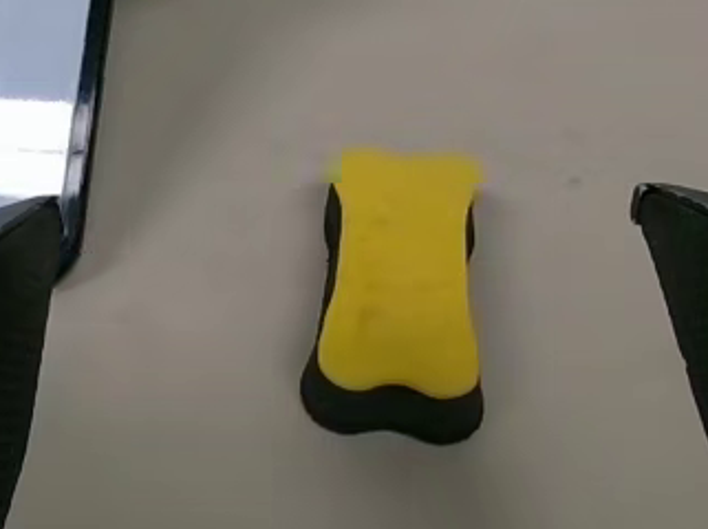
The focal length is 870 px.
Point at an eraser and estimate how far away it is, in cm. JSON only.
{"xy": [391, 366], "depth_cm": 18.0}
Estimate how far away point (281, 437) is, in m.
0.18
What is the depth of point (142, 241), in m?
0.23
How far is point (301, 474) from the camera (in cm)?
17.7
